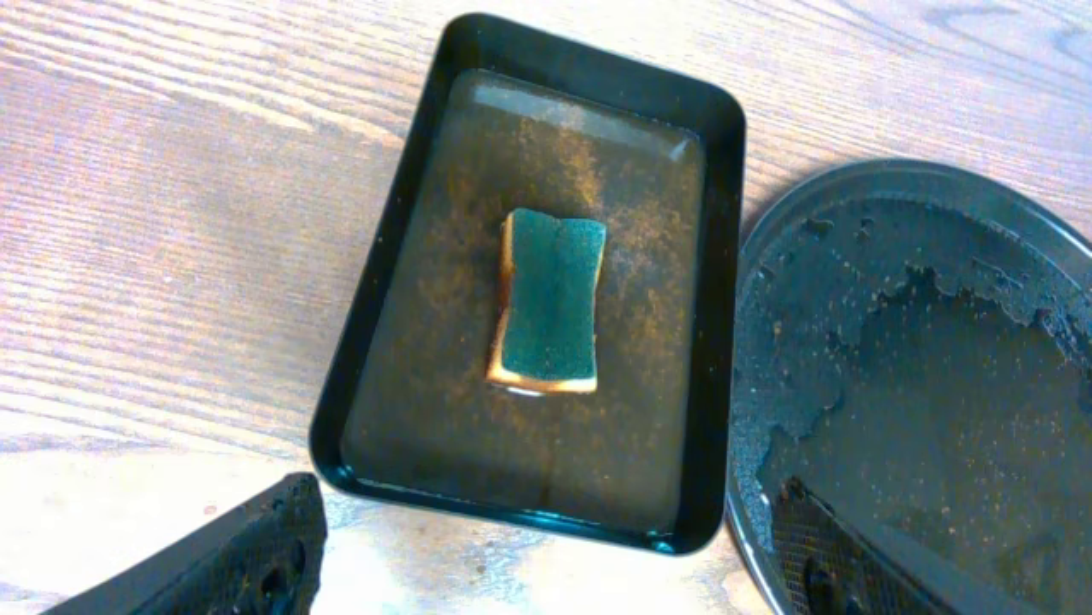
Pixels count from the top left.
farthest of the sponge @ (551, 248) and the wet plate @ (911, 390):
wet plate
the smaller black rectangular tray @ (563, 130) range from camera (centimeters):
35
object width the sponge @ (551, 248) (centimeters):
5
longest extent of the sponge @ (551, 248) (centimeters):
9
